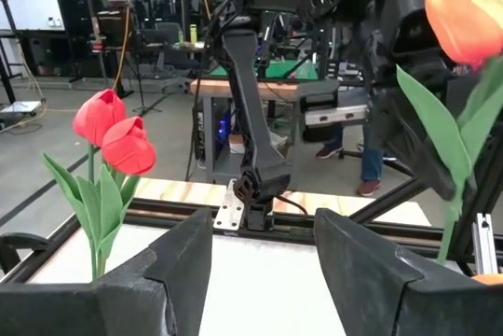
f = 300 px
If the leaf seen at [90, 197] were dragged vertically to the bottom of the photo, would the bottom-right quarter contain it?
no
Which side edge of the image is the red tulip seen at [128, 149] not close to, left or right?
right
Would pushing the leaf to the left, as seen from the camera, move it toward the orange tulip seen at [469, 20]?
no
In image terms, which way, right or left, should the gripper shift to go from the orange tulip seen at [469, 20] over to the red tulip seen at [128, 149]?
left
